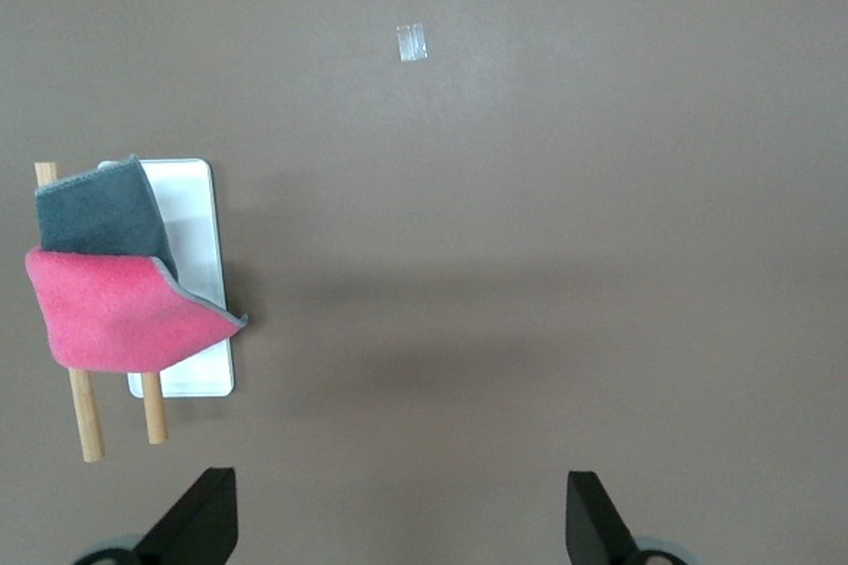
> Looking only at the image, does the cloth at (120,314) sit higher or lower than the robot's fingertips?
higher
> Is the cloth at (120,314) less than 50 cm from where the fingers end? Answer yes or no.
yes
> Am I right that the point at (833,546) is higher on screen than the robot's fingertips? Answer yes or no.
no
